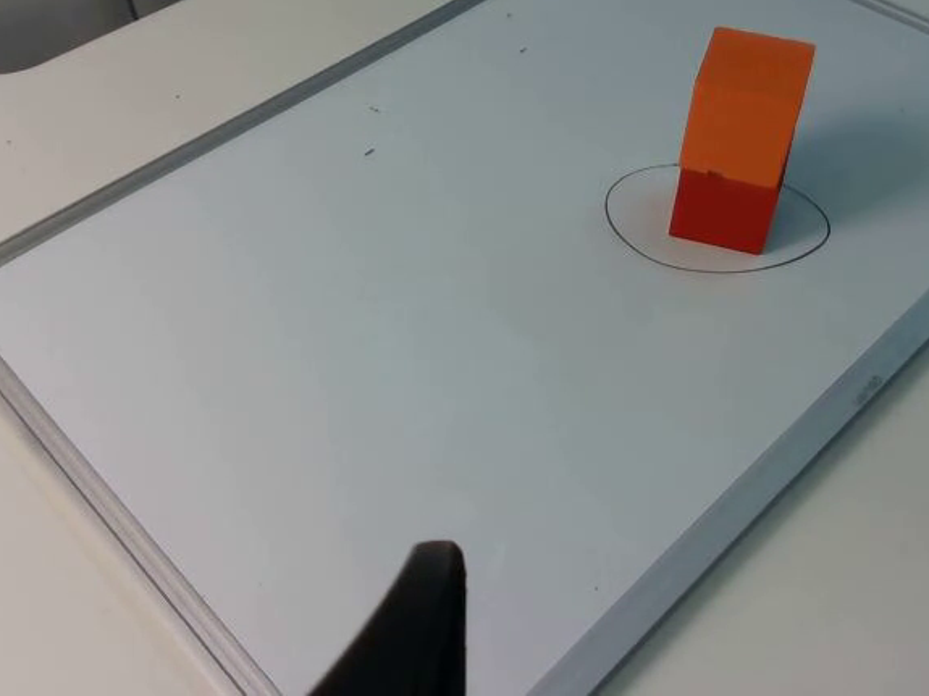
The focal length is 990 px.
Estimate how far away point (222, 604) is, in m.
0.411
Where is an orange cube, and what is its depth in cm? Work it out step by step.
Pixel: (748, 102)
Endpoints: (711, 244), (763, 34)
Size in the image = √((763 − 711)² + (244 − 34)²) = 216 px
True size ≈ 11.0 cm
Distance = focal length × true size / size in the image = 990 × 11.0 / 216 = 50.4 cm
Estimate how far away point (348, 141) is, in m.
0.606
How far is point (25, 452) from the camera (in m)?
0.465
